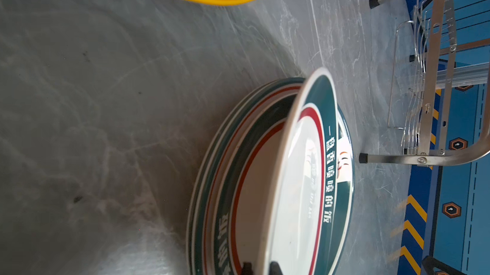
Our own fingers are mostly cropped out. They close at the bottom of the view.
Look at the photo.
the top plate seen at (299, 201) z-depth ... 6.6 inches
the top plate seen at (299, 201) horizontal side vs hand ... right
